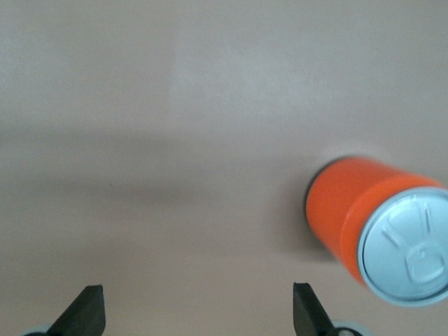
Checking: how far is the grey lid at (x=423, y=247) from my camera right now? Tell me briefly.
0.411 m, roughly.
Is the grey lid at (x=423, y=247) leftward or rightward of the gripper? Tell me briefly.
The answer is right.
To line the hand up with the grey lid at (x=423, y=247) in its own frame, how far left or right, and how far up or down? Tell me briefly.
Go 0.276 m to the right and 0.067 m down.
